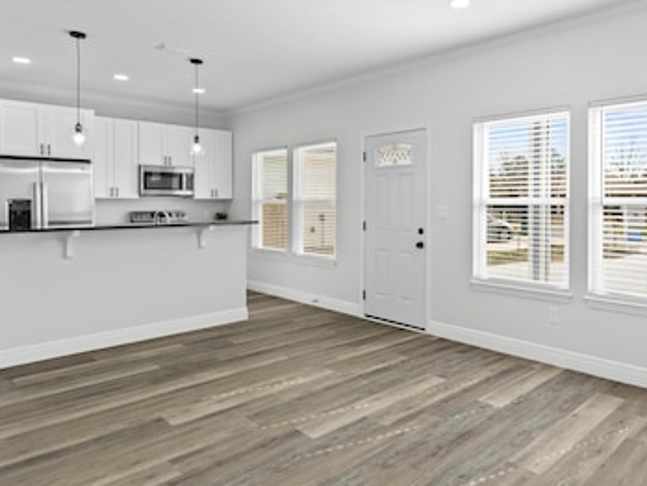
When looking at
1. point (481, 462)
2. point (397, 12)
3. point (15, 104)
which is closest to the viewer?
point (481, 462)

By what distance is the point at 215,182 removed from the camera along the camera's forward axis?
319 inches

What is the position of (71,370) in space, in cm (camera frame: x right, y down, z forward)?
(-196, 99, 451)

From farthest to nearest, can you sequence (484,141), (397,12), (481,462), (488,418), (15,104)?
(15,104) → (484,141) → (397,12) → (488,418) → (481,462)

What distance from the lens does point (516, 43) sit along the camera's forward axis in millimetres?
4252

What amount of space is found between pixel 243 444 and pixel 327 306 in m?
3.62

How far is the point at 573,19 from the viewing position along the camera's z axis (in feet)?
12.4

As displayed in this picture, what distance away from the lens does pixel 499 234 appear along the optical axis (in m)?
4.59

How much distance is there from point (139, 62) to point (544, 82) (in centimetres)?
406

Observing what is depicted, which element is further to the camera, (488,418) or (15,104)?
(15,104)

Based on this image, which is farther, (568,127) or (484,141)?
(484,141)

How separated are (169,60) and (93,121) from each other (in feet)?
6.34

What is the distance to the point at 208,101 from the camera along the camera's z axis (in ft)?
24.9

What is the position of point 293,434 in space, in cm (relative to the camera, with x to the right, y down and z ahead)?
(-15, 110, 315)

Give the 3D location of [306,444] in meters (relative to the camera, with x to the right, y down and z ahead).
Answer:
(-0.07, 1.11, 3.02)

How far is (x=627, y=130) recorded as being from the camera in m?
3.60

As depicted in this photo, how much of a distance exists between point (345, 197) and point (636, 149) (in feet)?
11.2

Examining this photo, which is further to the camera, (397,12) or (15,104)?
(15,104)

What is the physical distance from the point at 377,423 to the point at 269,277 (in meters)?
4.65

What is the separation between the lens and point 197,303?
5.76 meters

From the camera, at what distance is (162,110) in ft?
25.9

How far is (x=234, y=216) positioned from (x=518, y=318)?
5.14m

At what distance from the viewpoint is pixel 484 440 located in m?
2.95
